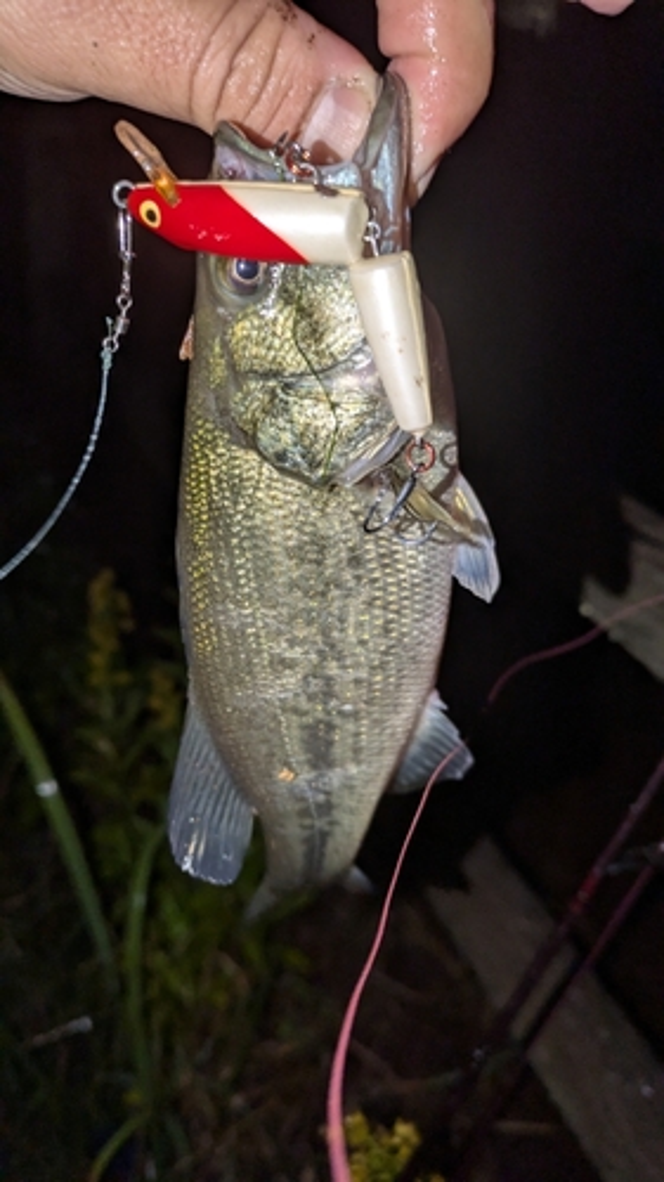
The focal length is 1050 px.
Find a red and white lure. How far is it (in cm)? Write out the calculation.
Position in the image: (298, 242)
Endpoints: (119, 124), (426, 351)
Apparent size = √((426 - 119)² + (351 - 124)²) = 382 px
Actual size ≈ 11.5 cm
Depth = focal length × actual size / apparent size = 1050 × 11.5 / 382 = 31.6 cm
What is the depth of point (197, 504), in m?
0.417
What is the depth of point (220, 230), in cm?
31.7
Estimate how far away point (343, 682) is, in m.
0.461
